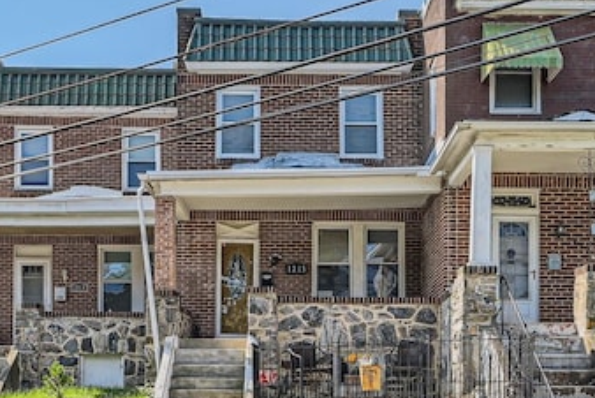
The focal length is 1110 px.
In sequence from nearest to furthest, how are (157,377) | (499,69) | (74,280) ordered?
(157,377)
(499,69)
(74,280)

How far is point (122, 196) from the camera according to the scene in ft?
73.8

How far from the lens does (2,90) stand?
82.5ft

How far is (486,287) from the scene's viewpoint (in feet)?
48.7

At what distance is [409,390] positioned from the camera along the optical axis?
52.8 feet

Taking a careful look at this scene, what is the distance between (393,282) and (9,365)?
7097 millimetres

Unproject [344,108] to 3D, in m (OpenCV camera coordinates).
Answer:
(0.94, -1.82, 22.42)

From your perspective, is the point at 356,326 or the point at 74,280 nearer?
the point at 356,326

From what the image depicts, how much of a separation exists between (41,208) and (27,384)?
3.85 metres

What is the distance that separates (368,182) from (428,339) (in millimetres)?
2919

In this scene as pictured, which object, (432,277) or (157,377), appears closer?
(157,377)

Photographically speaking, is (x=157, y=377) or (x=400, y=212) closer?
(x=157, y=377)

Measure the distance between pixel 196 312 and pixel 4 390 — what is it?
153 inches

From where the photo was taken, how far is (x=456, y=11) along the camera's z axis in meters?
19.4

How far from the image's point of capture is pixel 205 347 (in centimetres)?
1835

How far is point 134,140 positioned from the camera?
2523 centimetres

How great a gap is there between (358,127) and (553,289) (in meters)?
5.94

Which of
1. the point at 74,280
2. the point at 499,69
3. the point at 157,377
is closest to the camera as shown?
the point at 157,377

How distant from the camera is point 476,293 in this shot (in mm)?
14844

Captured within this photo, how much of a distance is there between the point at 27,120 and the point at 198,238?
677 centimetres

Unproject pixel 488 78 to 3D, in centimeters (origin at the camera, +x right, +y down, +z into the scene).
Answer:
(329, -207, 1916)

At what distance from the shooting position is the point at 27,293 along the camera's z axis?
24.5 m

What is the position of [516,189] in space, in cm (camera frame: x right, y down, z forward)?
(364, -16, 1837)
